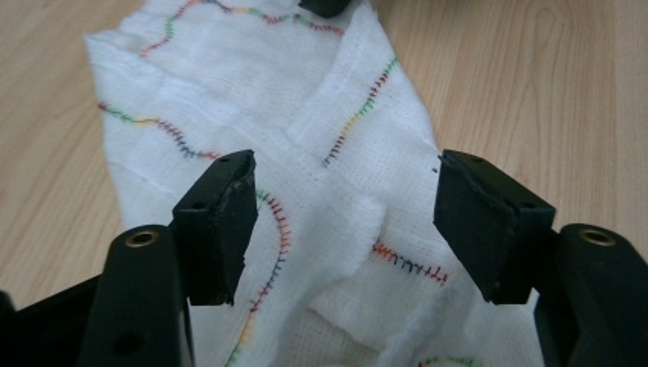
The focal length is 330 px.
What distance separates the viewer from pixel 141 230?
0.237 feet

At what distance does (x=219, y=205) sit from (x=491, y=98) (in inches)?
5.82

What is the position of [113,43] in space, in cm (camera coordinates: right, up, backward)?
(-12.3, 8.2, -19.2)

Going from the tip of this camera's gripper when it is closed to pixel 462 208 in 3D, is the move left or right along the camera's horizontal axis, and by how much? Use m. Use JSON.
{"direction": "right", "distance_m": 0.033}

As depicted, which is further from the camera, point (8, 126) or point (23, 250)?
point (8, 126)

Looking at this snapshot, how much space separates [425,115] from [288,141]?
0.218 ft

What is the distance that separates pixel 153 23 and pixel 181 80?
2.17 inches

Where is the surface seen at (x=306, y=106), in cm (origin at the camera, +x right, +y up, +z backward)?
(-0.9, 3.8, -16.1)

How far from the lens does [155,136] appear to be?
160 millimetres

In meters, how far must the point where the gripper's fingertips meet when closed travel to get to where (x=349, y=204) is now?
0.037

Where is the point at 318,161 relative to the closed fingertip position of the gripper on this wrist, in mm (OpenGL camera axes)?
(-7, 5, -40)

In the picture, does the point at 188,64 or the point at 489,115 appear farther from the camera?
the point at 188,64

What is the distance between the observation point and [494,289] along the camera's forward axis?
0.078 m

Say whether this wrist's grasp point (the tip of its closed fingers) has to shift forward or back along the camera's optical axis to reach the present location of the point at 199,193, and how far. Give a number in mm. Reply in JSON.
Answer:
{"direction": "back", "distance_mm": 31}

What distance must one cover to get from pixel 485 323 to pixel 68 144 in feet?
0.694

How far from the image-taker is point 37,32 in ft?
0.670

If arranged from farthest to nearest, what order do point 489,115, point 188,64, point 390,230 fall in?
point 188,64 → point 489,115 → point 390,230

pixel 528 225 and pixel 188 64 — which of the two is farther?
pixel 188 64

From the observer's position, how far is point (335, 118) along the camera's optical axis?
157mm

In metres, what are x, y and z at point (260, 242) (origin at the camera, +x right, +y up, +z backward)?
(-0.027, -0.024, -0.139)

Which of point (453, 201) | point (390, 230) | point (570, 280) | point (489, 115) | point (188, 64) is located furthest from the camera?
point (188, 64)

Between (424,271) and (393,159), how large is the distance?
51 mm

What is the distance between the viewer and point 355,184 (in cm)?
14.7

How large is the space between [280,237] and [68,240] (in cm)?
9.9

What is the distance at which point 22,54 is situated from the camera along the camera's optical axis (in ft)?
0.649

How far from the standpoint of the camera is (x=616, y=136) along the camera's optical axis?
0.500ft

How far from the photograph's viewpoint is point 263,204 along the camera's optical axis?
14.3cm
